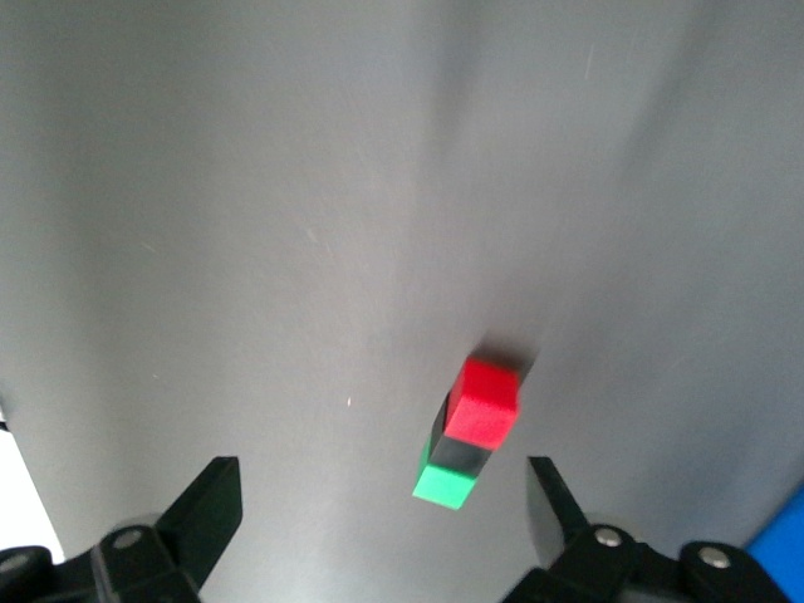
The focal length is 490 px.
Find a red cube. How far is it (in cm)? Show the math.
Position in the image: (484, 396)
Edge pixels: (471, 444), (495, 366)
Size in pixels = √((495 − 471)² + (444 − 366)²) = 82 px
Actual size ≈ 5.1 cm
Distance from the camera = focal length × actual size ÷ size in pixels = 490 × 5.1 ÷ 82 = 30.5 cm
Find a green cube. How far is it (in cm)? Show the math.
Position in the image: (442, 486)
Edge pixels: (420, 467), (472, 488)
Size in pixels = √((472 − 420)² + (488 − 467)²) = 56 px
Actual size ≈ 3.8 cm
Distance from the camera = focal length × actual size ÷ size in pixels = 490 × 3.8 ÷ 56 = 33.2 cm
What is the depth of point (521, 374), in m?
0.31
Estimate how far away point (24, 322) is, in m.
0.35
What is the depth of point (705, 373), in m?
0.29
